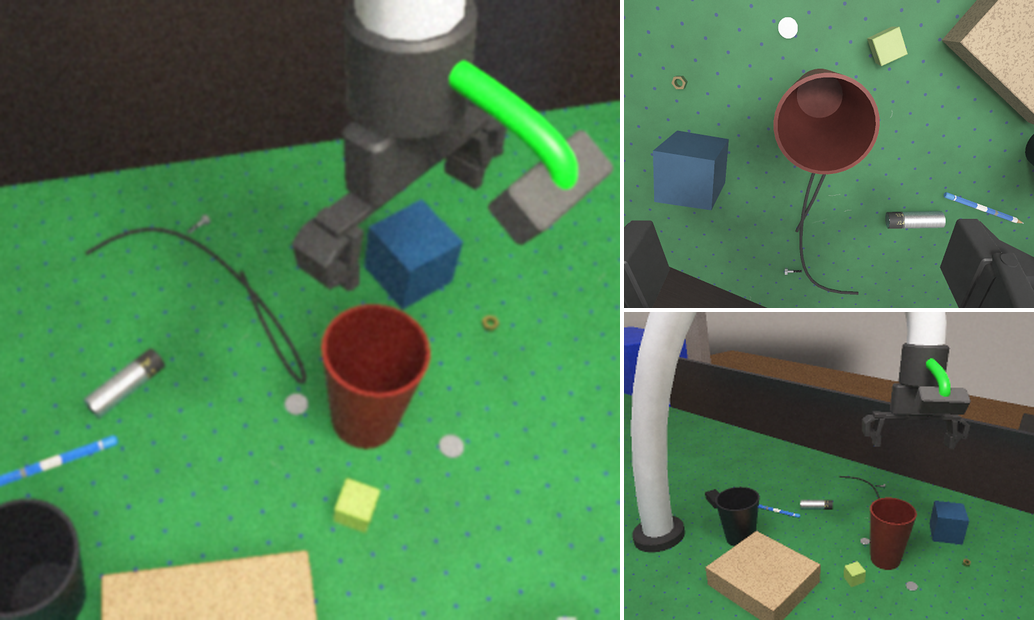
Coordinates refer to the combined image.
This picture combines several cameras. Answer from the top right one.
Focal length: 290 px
Query: How far from the coin at (x=788, y=28) is the nut at (x=676, y=85)?
Result: About 5.2 in.
Query: farther from camera: the surface at (x=709, y=227) or the coin at (x=788, y=28)?
Result: The surface at (x=709, y=227).
Query: How far back from the lens is the nut at (x=676, y=85)?
Result: About 11.8 in.
Query: Which one is closer to the lens, the block at (x=887, y=46) or the battery at (x=914, y=219), in this image?
Result: The block.
Query: From the camera's point of view, is the box at (x=1025, y=55) or the surface at (x=965, y=104) farther away?
Result: The surface at (x=965, y=104).
Query: From where the camera stands, is the surface at (x=864, y=227) or the surface at (x=960, y=86) closer?
Result: The surface at (x=960, y=86).
